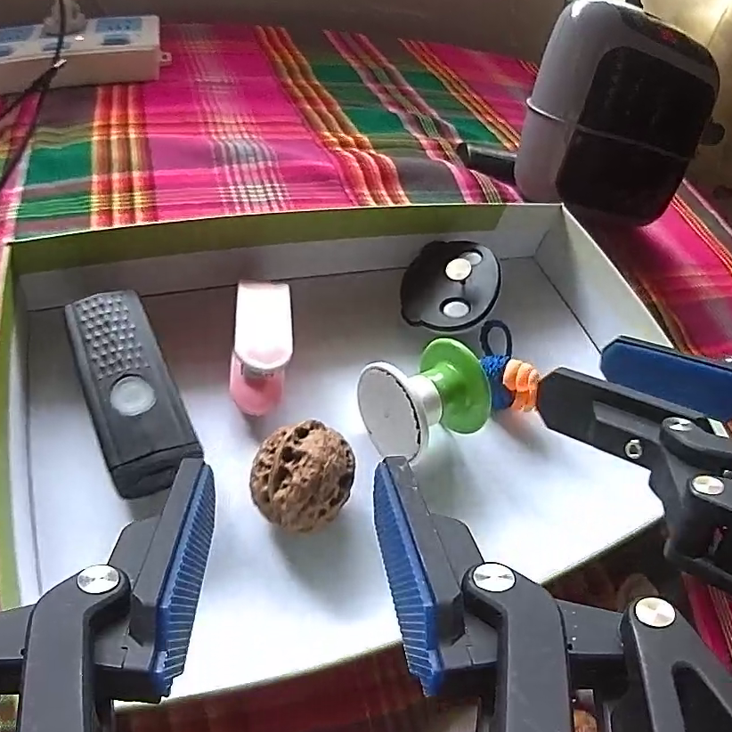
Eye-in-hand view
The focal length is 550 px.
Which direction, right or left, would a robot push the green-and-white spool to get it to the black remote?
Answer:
Left
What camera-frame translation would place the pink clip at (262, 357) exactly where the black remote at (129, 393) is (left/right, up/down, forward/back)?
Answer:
Left: 37mm, then down: 10mm, then back: 13mm
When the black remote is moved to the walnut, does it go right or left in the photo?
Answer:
Right
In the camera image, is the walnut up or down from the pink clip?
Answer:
Down
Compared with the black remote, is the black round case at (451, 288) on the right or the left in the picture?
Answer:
Right
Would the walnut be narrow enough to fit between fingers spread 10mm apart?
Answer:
No
